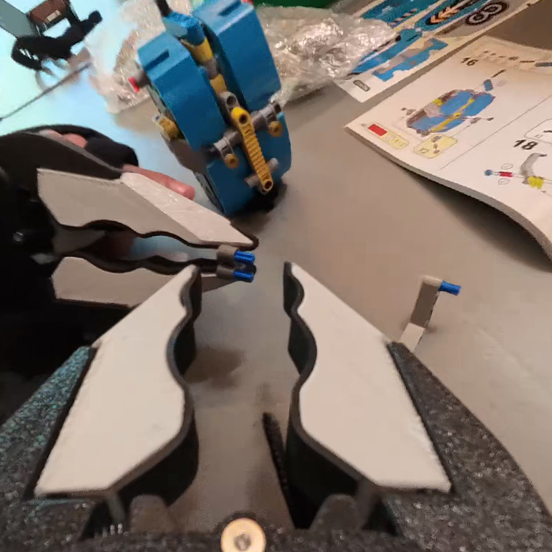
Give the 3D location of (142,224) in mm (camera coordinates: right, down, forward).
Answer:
(-60, -21, 161)

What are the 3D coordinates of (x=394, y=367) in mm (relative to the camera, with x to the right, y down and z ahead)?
(27, 22, 87)

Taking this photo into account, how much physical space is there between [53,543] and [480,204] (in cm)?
24.9

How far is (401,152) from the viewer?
267mm

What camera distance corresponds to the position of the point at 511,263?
20.4 cm

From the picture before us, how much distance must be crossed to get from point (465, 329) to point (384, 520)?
15.0 centimetres

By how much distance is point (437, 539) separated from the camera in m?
0.05

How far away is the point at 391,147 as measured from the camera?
10.72 inches

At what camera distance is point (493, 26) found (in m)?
0.32

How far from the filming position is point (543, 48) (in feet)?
0.96

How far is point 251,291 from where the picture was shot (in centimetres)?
23.8

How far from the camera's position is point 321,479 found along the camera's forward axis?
0.07 metres

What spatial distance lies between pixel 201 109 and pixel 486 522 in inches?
8.16

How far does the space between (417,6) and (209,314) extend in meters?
0.35

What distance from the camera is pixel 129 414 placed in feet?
0.23

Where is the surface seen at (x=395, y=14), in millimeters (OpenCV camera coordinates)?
(107, -238, 376)
